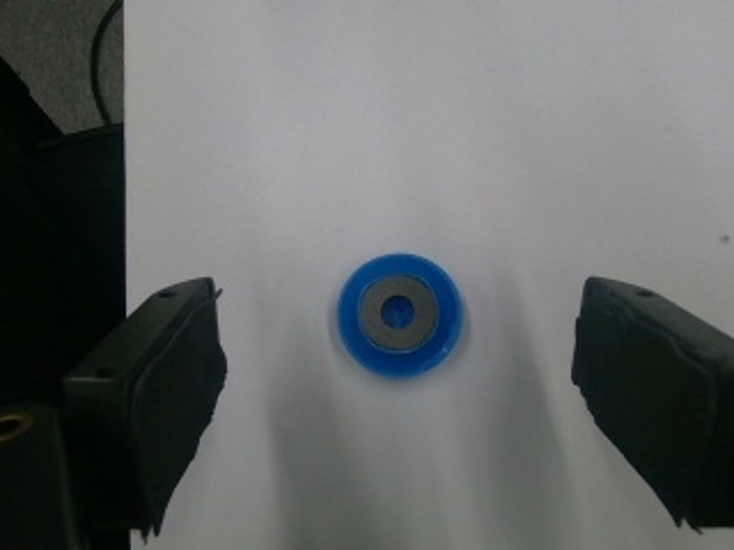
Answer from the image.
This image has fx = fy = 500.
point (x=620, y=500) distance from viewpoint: 11.1 centimeters
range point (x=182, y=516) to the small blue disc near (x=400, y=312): 7.1 centimeters
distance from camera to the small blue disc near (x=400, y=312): 11.8 centimeters
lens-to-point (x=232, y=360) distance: 12.5 centimeters
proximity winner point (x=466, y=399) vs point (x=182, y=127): point (x=466, y=399)
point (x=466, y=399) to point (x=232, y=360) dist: 5.8 centimeters
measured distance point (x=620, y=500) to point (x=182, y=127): 14.5 centimeters
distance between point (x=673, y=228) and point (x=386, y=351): 7.6 centimeters
